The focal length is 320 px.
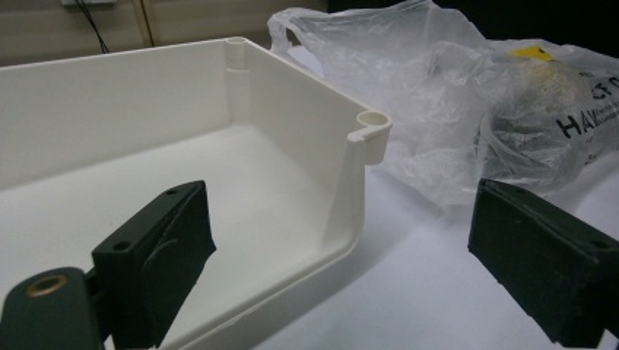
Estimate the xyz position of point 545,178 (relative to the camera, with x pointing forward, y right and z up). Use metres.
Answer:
(0.193, 0.145, -0.002)

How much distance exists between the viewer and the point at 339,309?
17.0 centimetres

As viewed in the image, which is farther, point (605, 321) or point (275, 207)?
point (275, 207)

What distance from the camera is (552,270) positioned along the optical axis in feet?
0.23

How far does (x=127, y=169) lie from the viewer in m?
0.25

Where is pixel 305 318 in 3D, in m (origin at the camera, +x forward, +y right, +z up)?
(0.166, -0.002, -0.075)

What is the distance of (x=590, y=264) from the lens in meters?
0.06

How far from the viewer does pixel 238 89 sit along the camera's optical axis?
11.54 inches

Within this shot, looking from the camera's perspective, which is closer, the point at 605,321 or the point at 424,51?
the point at 605,321

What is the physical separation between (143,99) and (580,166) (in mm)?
324

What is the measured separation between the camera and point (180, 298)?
0.260ft

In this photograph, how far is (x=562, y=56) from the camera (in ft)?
0.88

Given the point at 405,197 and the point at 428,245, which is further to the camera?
the point at 405,197

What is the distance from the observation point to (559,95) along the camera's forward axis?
8.14 inches

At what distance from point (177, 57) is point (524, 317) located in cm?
30.0

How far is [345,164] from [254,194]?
0.10m

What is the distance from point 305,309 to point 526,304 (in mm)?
115

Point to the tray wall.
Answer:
[307, 72]
